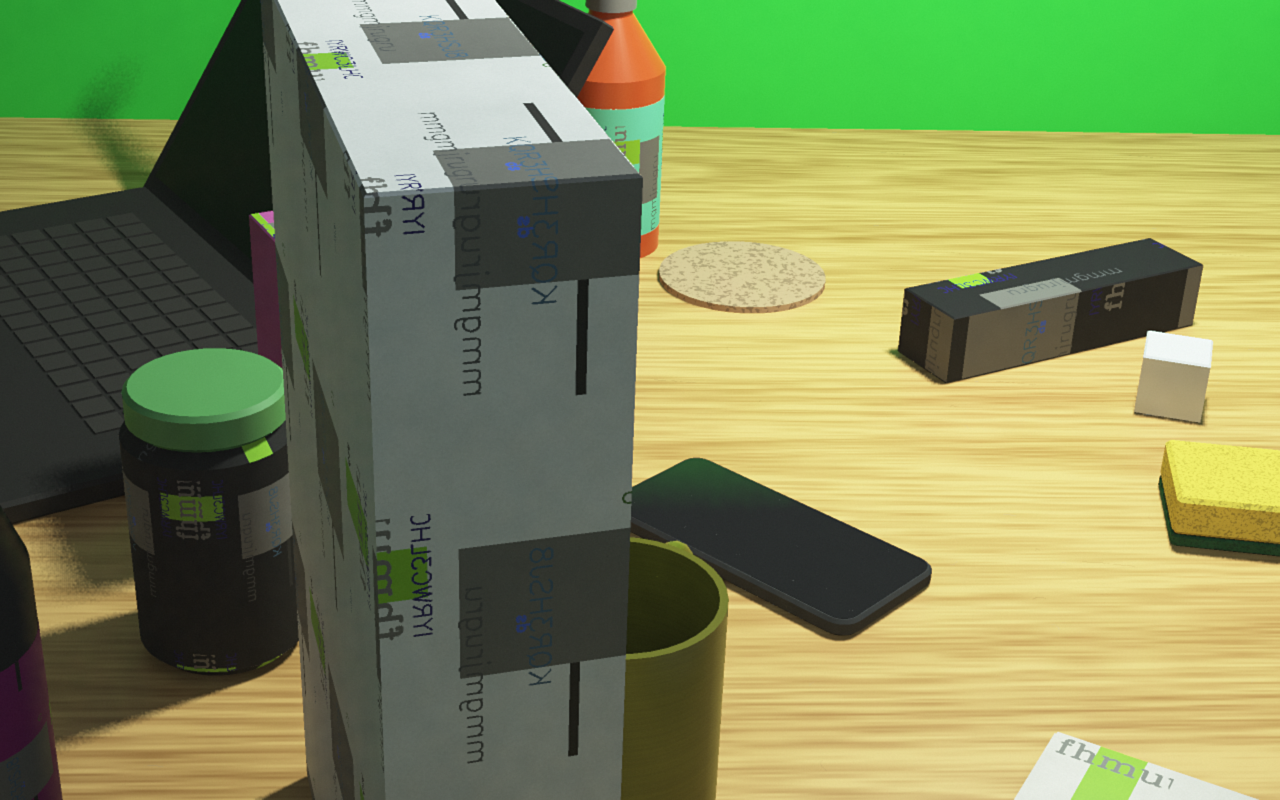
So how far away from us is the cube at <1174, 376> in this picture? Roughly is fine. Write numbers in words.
Ninety-five centimetres
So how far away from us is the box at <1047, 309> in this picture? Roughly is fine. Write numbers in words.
One hundred centimetres
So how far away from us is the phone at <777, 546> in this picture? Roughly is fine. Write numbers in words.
Eighty-two centimetres
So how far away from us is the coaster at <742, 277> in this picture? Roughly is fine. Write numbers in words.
One hundred ten centimetres
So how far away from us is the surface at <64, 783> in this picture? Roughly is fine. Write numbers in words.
Sixty-seven centimetres
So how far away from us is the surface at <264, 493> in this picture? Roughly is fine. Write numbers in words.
Seventy centimetres
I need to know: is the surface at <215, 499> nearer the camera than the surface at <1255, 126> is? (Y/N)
Y
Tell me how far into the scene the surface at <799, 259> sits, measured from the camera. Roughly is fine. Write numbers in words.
One hundred thirteen centimetres
